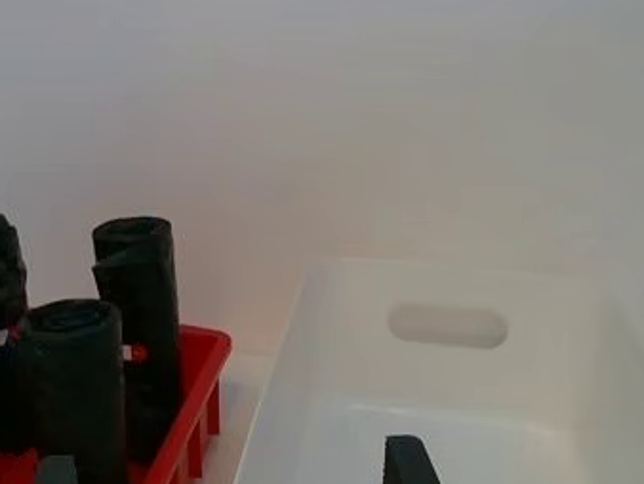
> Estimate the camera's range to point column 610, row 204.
54.0 cm
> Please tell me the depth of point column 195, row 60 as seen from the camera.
54.2 cm
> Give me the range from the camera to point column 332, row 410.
54.6 cm
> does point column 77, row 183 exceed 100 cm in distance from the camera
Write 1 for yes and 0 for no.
0
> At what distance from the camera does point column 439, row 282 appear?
52.6 cm
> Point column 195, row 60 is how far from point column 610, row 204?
30.6 cm
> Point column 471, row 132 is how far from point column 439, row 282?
10.6 cm
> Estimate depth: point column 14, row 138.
58.5 cm
